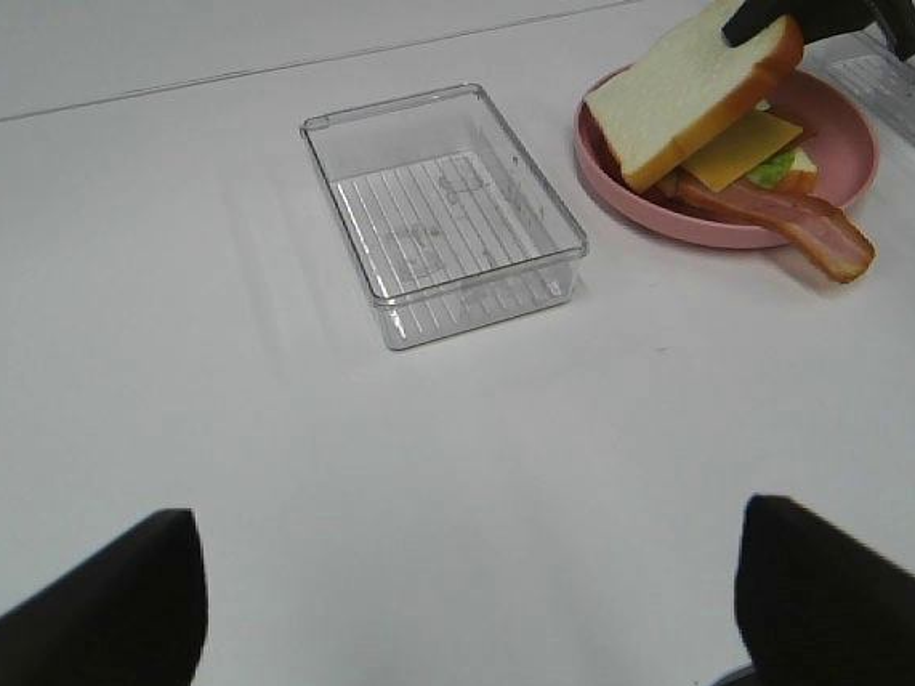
how much further does the gripper need to advance to be level with the bacon strip
Tell me briefly.
Something like 0.384m.

In which lateral direction, left or right, does the bacon strip sit relative to the gripper? Tell me briefly.
That's right.

